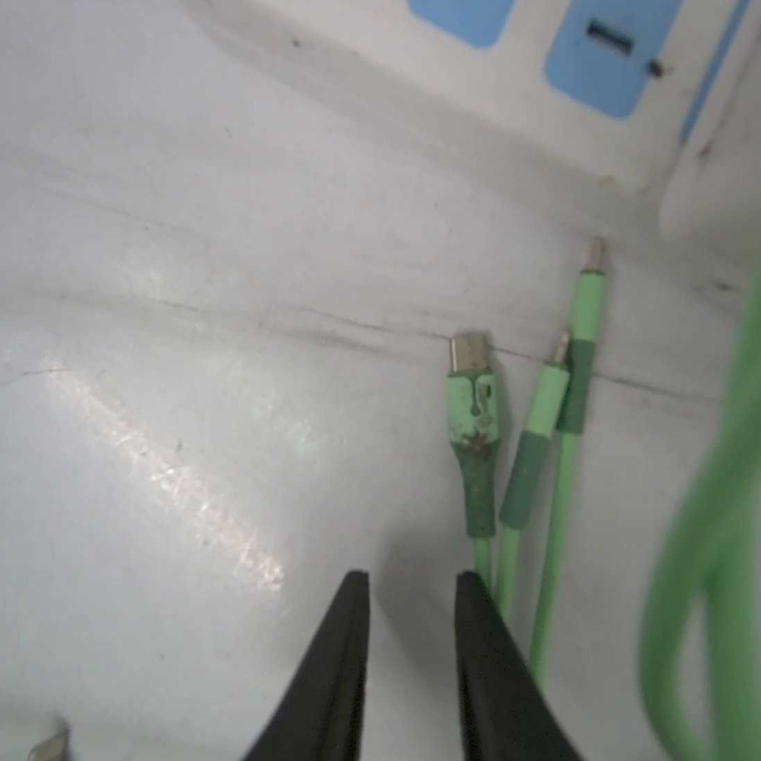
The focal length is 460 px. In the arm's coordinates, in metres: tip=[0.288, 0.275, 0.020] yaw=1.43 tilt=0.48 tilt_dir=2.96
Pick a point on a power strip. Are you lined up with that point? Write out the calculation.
Power strip: pixel (481, 52)
Spot straight below the gripper: (413, 587)
Error right in the image: about 0.009 m
Error up in the image: about 0.092 m
Image right, in the arm's axes = (cos(yaw), sin(yaw)) = (cos(1.43), sin(1.43)) = (0.140, 0.990)
Image up, in the arm's axes = (-sin(yaw), cos(yaw)) = (-0.990, 0.140)
Move = error right * image right + error up * image up = 0.009 * (0.140, 0.990) + 0.092 * (-0.990, 0.140) = (-0.090, 0.022) m
New position = tip + move = (0.288, 0.275) + (-0.090, 0.022) = (0.198, 0.297) m
Distance to move = sqrt((-0.090)^2 + 0.022^2) = 0.093 m
Lined up (within 0.02 m)? 0.093 >= 0.02, so no
